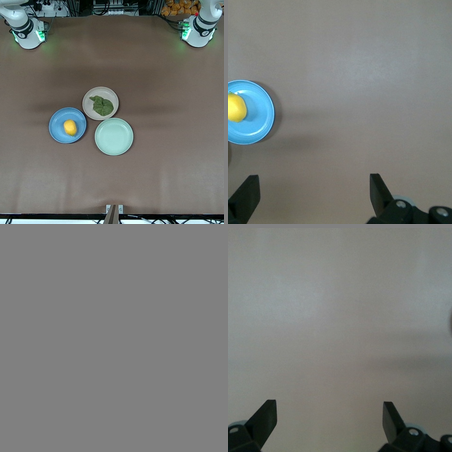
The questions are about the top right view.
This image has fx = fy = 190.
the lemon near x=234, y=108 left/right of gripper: left
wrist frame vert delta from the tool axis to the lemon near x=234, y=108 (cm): 1.7 up
